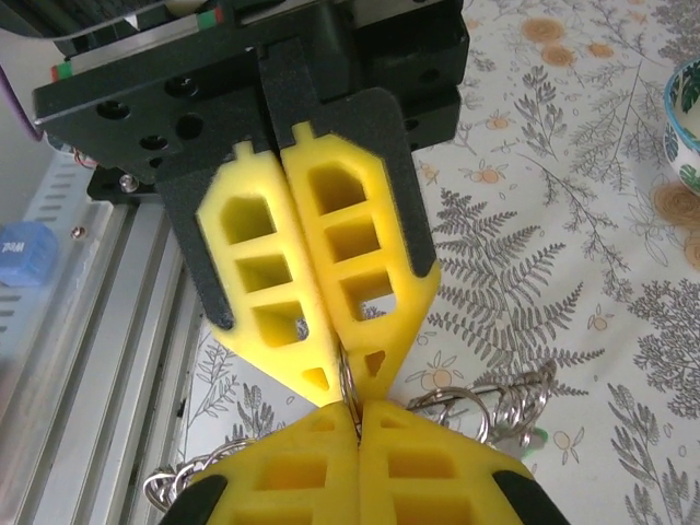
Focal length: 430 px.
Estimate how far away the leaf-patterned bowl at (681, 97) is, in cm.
27.9
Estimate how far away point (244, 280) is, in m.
0.092
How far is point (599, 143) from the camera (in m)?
0.321
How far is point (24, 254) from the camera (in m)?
0.273
